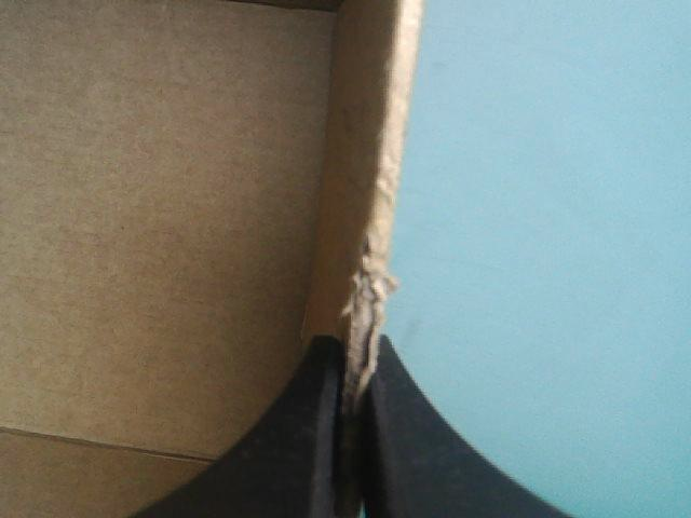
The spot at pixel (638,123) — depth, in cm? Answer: Roughly 31.3 cm.
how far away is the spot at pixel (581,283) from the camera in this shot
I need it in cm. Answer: It's roughly 30.9 cm from the lens.
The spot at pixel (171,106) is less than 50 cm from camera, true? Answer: Yes.
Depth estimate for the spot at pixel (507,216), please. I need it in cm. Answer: Estimated at 30.1 cm.
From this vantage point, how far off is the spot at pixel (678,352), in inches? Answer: Looks like 12.6 in.
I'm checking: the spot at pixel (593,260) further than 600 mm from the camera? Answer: No.
